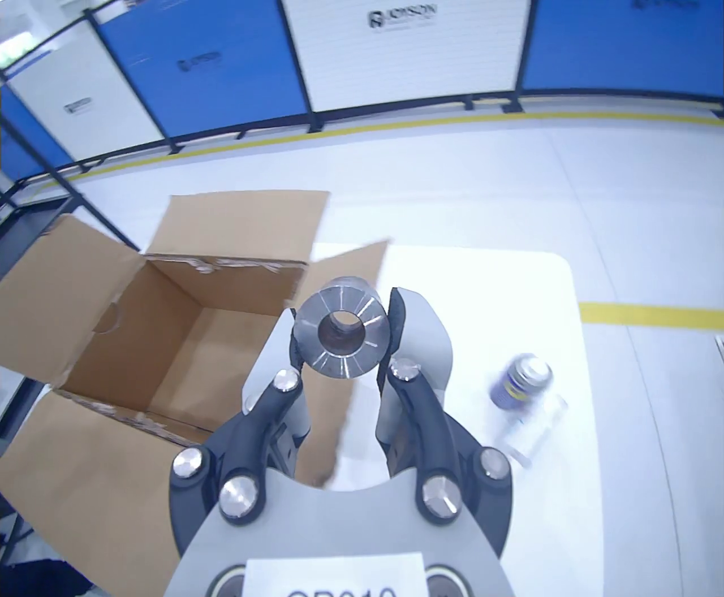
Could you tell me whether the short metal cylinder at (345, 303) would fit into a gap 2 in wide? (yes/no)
yes

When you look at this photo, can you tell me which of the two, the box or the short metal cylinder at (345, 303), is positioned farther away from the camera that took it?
Looking at the box and the short metal cylinder at (345, 303), the one further back is the box.

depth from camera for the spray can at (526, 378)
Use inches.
The spray can at (526, 378) appears at a camera distance of 10.8 in.

